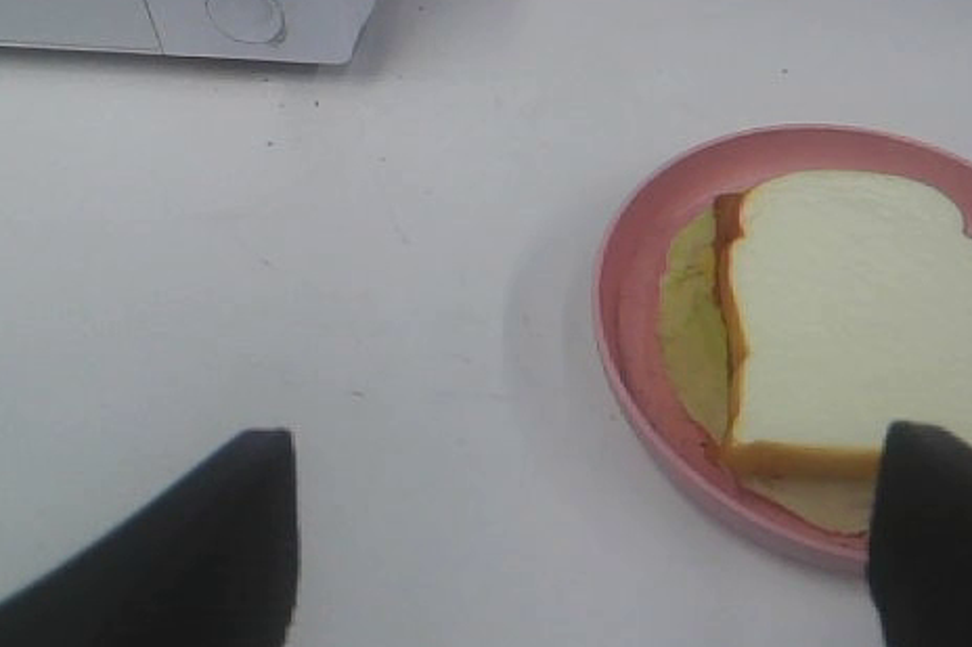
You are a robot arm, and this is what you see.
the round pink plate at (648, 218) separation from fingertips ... 0.33 meters.
